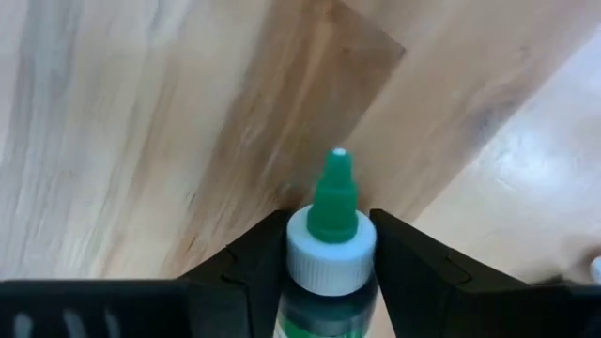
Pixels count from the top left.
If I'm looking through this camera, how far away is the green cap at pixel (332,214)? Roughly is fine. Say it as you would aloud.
Eighty-five millimetres.
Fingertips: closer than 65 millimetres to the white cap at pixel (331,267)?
Yes.
